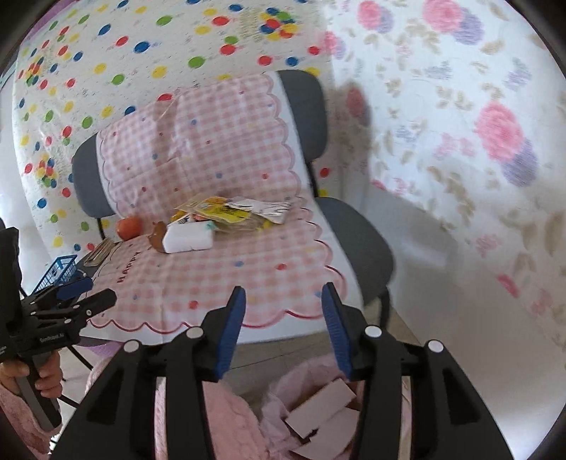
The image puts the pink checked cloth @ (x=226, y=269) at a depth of 35.3 cm.
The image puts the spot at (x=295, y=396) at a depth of 37.4 cm.
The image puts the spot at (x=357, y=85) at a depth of 53.7 cm.
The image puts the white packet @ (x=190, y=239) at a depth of 39.7 cm.
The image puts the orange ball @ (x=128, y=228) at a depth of 52.0 cm.
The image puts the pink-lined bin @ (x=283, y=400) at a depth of 35.0 cm.
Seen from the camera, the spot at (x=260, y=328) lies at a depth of 26.6 cm.
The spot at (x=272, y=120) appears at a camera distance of 47.7 cm.
